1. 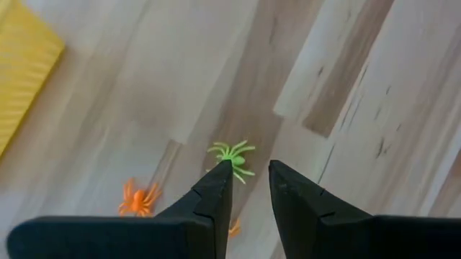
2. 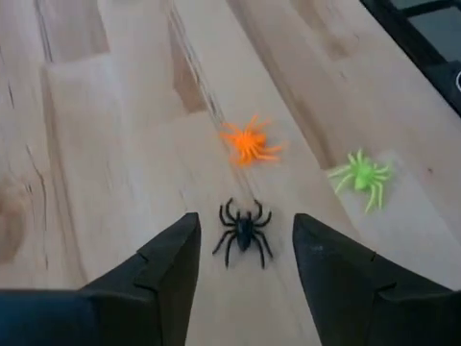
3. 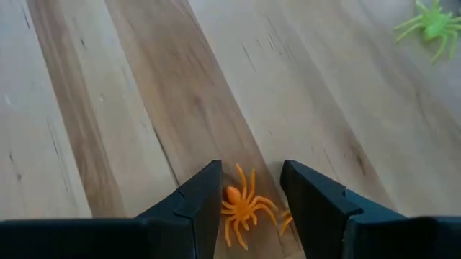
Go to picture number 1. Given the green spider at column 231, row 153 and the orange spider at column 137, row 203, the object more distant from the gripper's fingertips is the orange spider.
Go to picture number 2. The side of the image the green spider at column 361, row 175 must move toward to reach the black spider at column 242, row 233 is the left.
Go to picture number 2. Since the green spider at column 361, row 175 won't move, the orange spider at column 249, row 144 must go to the right in the image to meet it.
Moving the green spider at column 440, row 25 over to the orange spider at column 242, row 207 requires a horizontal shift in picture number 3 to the left.
